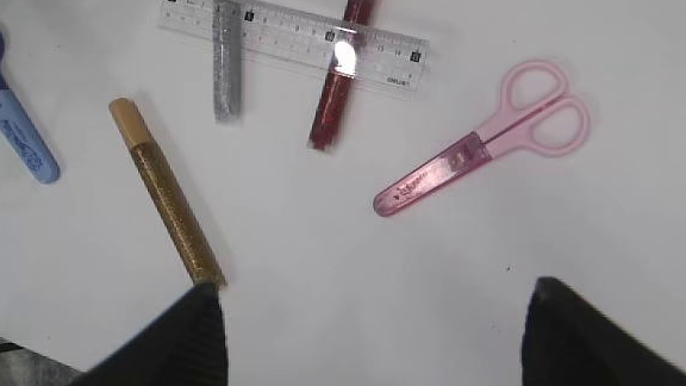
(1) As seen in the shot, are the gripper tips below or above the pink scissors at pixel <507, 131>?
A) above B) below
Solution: B
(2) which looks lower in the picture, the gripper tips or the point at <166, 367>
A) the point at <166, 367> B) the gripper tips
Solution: A
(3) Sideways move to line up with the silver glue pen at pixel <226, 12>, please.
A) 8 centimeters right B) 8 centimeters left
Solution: B
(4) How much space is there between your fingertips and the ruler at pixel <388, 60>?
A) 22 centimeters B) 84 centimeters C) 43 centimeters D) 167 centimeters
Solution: A
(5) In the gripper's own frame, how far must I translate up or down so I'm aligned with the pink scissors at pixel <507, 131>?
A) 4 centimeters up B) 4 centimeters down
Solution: B
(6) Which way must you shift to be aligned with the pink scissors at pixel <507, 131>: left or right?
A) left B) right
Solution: B
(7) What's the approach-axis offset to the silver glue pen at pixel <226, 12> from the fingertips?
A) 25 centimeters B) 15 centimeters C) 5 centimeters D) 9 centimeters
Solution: A
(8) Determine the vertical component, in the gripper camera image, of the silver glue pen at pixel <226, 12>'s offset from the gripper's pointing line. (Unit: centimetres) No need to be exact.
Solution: 2 centimeters up
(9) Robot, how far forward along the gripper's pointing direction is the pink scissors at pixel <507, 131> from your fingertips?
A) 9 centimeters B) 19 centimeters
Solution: B
